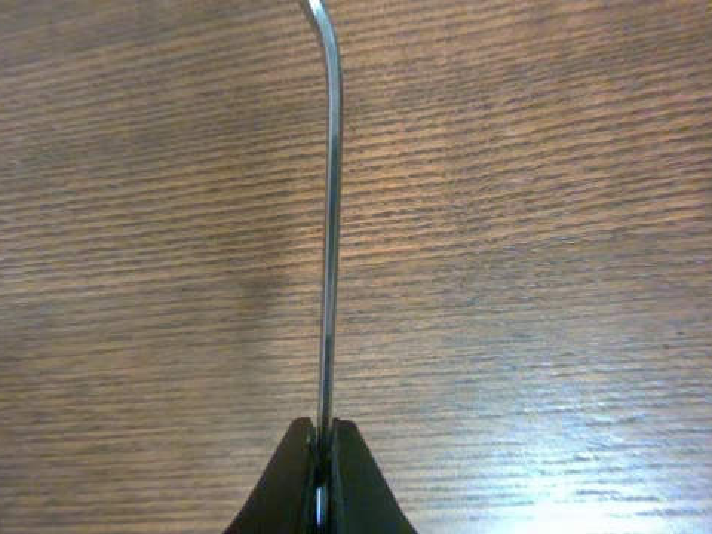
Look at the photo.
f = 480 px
> How far is the point at (168, 386) from me, looking through this camera? (in cm)
13.1
> What's the length of the vector from the point at (2, 208) to the point at (558, 239)? (in cm)
15.0
> From where this photo was taken, how far away is the point at (2, 208)? (in cm)
12.7
> what is distance of the point at (17, 459) to the camera
(in cm)
13.5
> How far away from the viewer does the point at (558, 239) sit? (in cm)
12.4
